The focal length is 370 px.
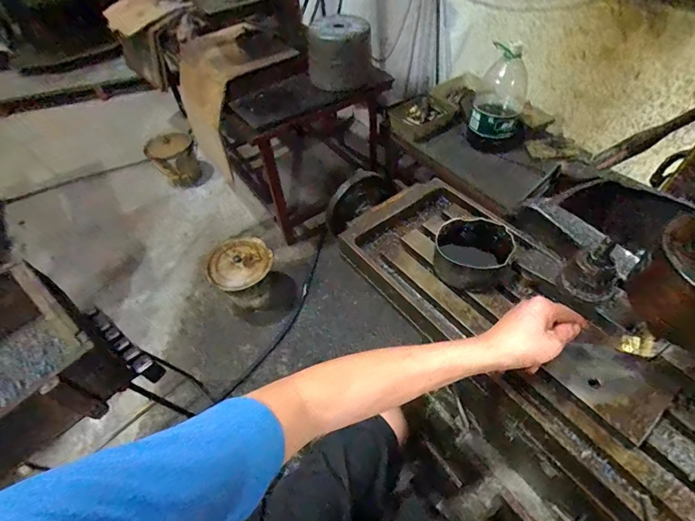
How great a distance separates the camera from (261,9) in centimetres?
161.2

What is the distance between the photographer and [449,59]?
6.386 ft

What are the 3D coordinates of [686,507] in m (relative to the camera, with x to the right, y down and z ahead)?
(0.342, 0.249, 0.370)

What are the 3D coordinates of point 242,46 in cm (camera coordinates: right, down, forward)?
(-49.4, -100.7, 172.8)

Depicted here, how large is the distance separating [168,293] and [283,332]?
1.916 feet

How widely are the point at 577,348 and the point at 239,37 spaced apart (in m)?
1.85

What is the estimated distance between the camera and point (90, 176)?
7.087ft

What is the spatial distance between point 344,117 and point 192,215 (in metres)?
1.18

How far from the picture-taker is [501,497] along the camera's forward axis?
0.54 meters

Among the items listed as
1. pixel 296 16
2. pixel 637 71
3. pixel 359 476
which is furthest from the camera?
pixel 296 16

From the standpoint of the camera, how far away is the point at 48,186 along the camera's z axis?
7.046 ft

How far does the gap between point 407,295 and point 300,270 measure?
3.803ft

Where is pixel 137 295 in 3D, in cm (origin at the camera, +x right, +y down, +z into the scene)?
(-95.7, 16.2, 167.6)

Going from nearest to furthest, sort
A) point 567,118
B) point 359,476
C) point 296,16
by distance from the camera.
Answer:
1. point 359,476
2. point 567,118
3. point 296,16

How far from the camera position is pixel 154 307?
1.64m

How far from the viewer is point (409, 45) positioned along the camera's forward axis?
1952mm

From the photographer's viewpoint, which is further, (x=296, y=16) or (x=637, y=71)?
(x=296, y=16)

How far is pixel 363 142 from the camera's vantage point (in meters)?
2.61

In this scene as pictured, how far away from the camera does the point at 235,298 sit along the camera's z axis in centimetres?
156.3

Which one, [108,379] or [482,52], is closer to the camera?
[108,379]

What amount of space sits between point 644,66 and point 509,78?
1.537ft

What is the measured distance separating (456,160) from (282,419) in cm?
138.3

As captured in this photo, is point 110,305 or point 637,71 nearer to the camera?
point 637,71
